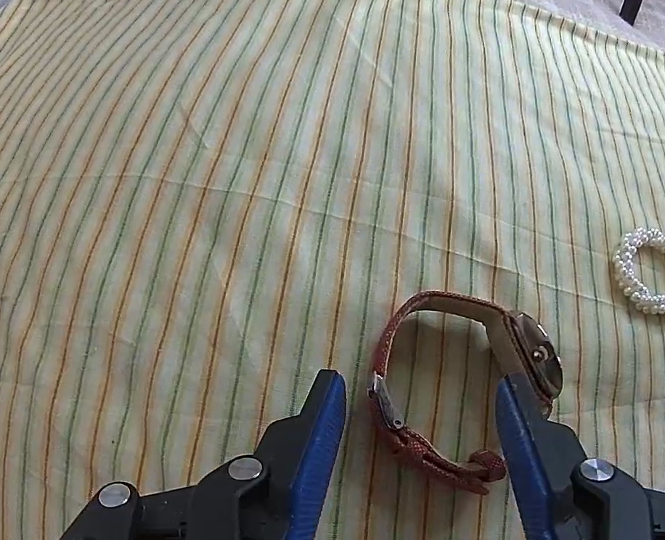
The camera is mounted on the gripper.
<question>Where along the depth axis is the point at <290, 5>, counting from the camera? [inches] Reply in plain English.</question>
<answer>Measured from the camera, the point at <290, 5> is 8.1 in away.</answer>
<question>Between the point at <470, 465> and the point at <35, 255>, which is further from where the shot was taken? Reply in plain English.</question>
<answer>Of the point at <35, 255> and the point at <470, 465>, the more remote from the camera is the point at <35, 255>.</answer>
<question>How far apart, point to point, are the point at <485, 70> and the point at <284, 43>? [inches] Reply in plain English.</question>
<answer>The segment joining the point at <485, 70> and the point at <284, 43> has a length of 3.9 in.</answer>
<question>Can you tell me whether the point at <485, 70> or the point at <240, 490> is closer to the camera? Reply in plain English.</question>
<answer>Between the point at <485, 70> and the point at <240, 490>, the one that comes first in depth is the point at <240, 490>.</answer>
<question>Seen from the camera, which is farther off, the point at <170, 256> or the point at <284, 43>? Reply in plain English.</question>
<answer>Measured from the camera, the farther of the point at <170, 256> and the point at <284, 43> is the point at <284, 43>.</answer>
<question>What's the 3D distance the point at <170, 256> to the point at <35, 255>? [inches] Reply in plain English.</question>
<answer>A straight line from the point at <170, 256> to the point at <35, 255> would be 2.3 in long.</answer>
